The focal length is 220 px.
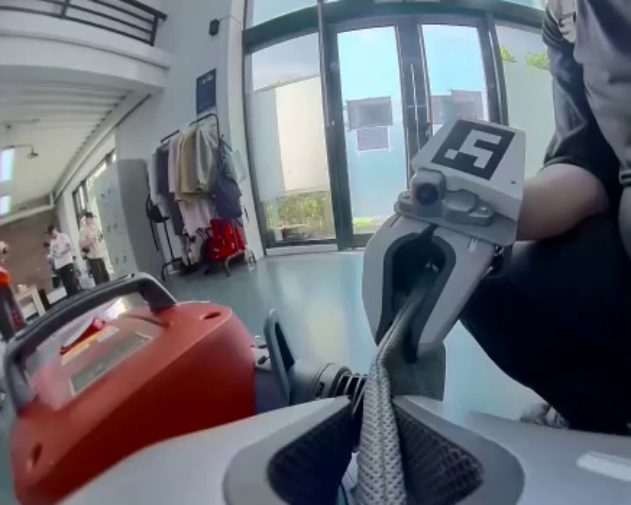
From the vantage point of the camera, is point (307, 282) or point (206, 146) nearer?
point (307, 282)

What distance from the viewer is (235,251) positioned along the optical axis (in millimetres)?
1848

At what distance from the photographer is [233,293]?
4.607 feet

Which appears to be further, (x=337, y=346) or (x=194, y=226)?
(x=194, y=226)

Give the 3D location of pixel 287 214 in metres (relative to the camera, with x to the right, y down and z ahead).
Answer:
(-0.277, -0.367, 2.198)

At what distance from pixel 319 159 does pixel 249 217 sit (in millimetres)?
820

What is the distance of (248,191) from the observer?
2.130m

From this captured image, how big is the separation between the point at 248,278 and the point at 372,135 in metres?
1.511

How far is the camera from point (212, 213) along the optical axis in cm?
185.0

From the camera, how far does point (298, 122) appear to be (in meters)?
1.932

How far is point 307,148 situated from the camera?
1.960 m

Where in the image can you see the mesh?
(379, 504)

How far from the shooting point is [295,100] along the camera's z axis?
1.897 meters

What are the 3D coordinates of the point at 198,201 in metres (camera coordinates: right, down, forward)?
(-0.966, -0.432, 1.809)

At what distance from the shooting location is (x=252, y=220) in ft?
7.054

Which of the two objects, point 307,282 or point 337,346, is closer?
point 337,346

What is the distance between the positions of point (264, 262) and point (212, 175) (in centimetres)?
82.6

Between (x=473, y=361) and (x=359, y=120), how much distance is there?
1921 mm
